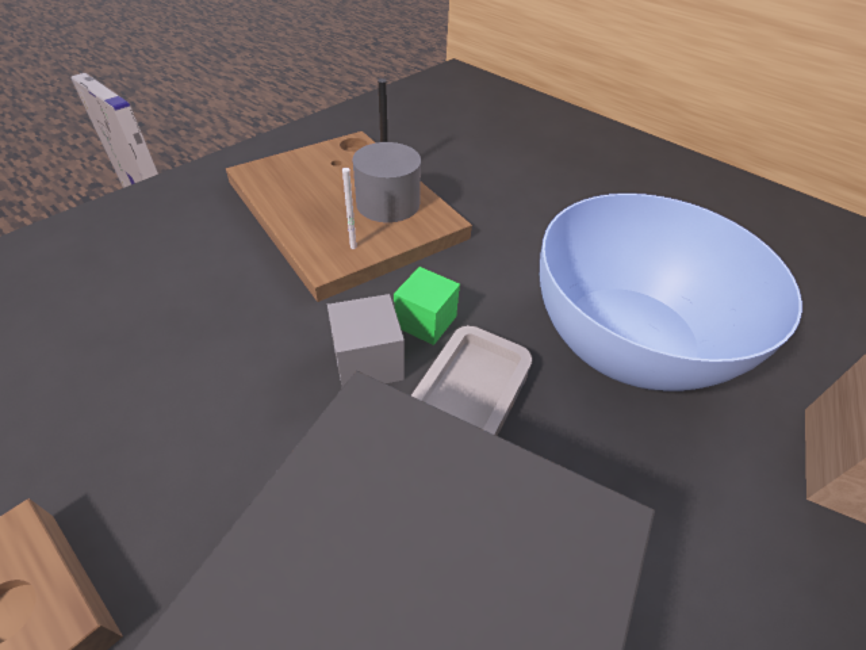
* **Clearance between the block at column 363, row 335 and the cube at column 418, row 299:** 7 mm
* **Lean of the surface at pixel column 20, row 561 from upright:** 90°
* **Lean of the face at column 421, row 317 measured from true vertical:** 0°
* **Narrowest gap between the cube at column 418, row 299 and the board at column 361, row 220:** 32 mm
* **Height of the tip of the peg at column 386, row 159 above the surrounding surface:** 35 mm
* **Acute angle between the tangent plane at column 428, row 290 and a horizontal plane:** 0°
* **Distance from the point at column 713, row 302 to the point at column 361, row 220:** 230 mm
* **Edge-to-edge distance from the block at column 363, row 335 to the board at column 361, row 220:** 37 mm
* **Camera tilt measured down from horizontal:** 48°
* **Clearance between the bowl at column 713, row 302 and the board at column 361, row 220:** 75 mm
